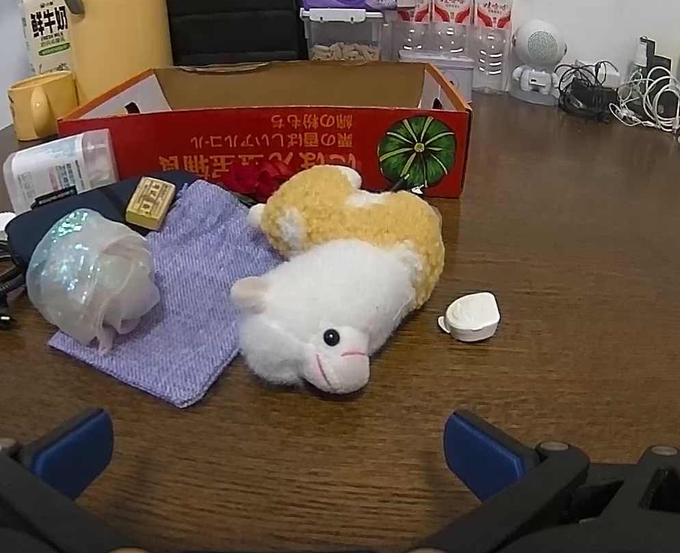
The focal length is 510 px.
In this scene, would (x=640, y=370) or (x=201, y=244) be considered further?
(x=201, y=244)

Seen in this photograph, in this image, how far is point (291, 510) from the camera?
16.9cm

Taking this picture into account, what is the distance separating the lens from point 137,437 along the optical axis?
0.632 ft

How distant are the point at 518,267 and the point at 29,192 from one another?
342mm

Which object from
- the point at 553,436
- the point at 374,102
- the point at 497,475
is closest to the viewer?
the point at 497,475

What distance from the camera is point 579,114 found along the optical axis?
2.231ft

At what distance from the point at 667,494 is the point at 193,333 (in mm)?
214

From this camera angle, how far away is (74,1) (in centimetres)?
50.0

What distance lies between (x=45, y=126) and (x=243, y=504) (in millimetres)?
560

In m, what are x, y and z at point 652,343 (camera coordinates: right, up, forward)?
(0.180, -0.036, 0.249)

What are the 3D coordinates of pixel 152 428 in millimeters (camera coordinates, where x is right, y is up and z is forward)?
(-78, -64, 198)

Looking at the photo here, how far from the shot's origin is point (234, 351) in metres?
0.232

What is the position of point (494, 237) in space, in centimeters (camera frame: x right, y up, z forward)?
(10.8, 2.7, 34.3)

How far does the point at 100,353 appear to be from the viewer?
22.5 centimetres

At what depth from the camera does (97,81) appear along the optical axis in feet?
1.893

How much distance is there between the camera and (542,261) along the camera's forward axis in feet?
1.039

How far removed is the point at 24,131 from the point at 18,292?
415 mm

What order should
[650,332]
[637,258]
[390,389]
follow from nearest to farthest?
[390,389]
[650,332]
[637,258]

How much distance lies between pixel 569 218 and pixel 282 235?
237 millimetres

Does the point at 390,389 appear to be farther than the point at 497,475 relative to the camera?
Yes

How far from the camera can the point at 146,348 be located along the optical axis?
0.230 m

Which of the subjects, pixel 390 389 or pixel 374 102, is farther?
pixel 374 102

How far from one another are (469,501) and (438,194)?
0.264 metres
